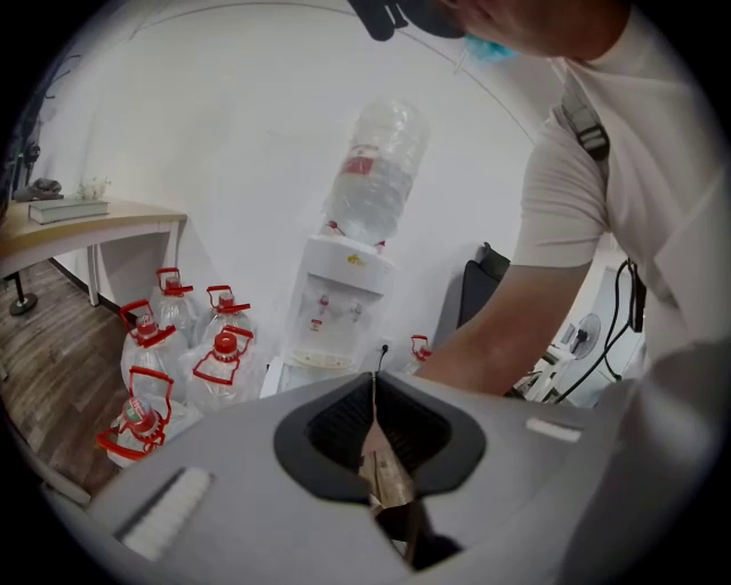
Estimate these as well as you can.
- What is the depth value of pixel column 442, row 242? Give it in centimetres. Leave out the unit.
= 87.2
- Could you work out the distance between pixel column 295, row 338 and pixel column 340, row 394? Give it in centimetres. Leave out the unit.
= 53.5
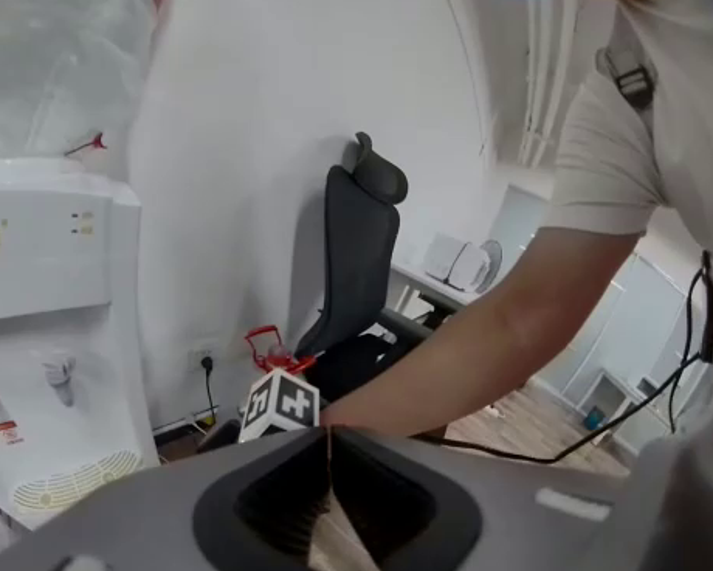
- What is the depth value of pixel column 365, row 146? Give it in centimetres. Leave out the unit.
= 67.5
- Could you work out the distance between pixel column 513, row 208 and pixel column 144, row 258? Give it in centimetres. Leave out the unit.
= 439.2
